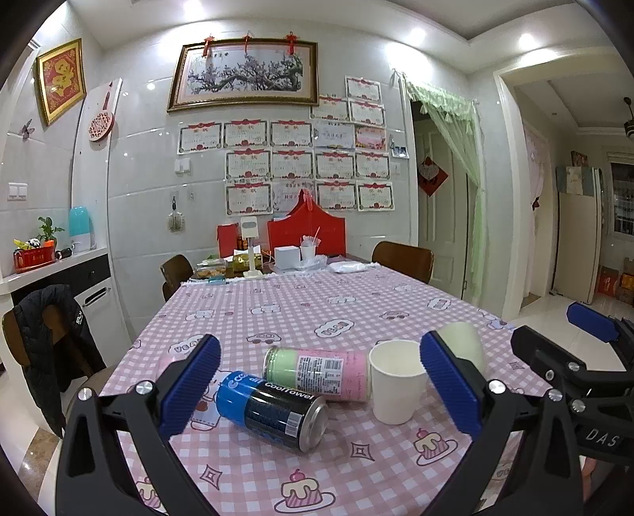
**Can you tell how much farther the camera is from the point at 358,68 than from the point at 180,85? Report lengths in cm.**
29.9 centimetres

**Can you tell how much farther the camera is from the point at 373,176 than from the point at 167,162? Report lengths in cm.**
38.3 centimetres

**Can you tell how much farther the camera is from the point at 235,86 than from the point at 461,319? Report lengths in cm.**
66.5 centimetres

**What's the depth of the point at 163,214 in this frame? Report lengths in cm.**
120.6 centimetres

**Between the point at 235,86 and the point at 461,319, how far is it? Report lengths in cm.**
163.6 centimetres

